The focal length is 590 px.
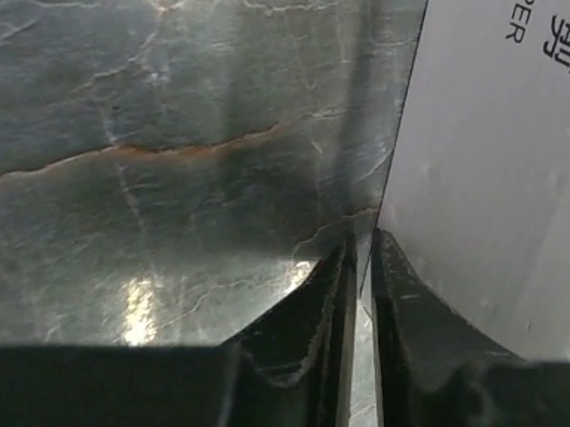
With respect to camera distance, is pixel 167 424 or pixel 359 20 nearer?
pixel 167 424

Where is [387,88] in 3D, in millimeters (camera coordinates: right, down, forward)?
(23, -28, 128)

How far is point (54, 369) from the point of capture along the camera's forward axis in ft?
0.12

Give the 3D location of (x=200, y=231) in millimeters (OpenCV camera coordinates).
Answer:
(-17, 3, 126)

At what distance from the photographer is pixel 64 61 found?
0.305 feet

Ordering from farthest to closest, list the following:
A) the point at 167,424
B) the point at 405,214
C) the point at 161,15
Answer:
the point at 405,214 → the point at 161,15 → the point at 167,424

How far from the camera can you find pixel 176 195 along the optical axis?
4.62 inches

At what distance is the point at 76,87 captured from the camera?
96 mm

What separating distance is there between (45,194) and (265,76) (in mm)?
43

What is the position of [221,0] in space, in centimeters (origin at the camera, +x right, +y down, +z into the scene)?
(-1.1, -3.6, 9.8)

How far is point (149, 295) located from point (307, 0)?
6.9 cm

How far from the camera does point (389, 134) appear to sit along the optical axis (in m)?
0.14

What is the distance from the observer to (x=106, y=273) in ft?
0.39

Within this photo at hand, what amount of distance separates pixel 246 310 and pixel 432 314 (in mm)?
67

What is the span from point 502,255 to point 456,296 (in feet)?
0.06

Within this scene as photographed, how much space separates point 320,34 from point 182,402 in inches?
3.56

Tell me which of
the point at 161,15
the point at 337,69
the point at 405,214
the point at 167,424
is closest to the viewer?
the point at 167,424

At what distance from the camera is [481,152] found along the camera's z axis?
0.382 ft

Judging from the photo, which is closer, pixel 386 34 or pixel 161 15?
pixel 161 15

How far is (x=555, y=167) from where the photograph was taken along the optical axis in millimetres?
102

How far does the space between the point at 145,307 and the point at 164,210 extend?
2.4cm

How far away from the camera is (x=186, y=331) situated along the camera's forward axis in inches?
5.55

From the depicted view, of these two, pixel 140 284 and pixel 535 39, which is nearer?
pixel 535 39
